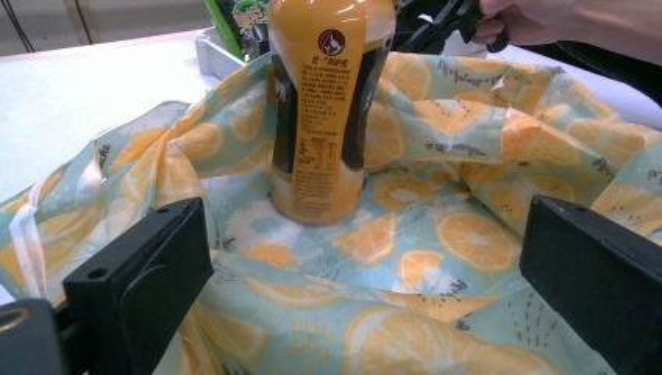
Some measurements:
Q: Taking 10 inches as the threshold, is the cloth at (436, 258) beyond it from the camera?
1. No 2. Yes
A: 1
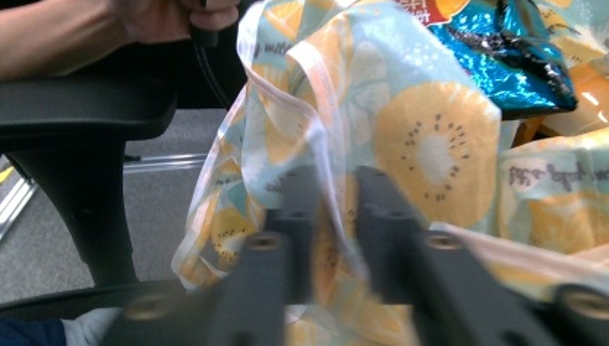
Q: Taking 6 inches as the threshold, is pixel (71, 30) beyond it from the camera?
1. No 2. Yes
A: 2
